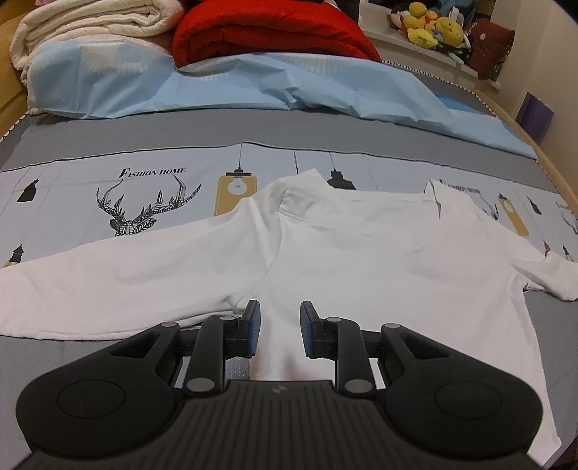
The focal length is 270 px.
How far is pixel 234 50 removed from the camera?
0.530 metres

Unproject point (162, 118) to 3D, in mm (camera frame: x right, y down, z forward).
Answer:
(-268, -276, 513)

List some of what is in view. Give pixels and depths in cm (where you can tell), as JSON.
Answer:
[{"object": "white long-sleeved shirt", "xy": [361, 260], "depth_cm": 34.3}, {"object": "cream blanket", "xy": [94, 25]}, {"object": "red blanket", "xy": [267, 32], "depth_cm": 49.2}, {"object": "light blue sheet", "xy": [252, 86], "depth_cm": 56.4}]

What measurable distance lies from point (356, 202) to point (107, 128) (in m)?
0.562

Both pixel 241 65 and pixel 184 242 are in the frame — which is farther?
pixel 241 65

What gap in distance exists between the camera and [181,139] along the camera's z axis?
466 mm

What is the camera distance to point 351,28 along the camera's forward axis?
522 millimetres

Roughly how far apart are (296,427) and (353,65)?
702 mm

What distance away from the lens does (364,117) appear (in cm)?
57.7

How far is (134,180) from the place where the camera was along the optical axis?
0.390 meters

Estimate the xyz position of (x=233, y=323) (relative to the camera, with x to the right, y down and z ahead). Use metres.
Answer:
(-0.020, 0.033, 0.103)

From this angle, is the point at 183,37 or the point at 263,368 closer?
the point at 263,368

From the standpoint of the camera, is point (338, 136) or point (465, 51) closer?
point (338, 136)

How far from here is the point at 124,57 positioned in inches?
17.53

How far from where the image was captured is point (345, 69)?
54.6 centimetres

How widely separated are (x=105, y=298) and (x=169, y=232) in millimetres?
123

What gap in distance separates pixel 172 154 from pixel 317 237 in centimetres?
29.6

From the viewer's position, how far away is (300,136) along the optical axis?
50.1 cm
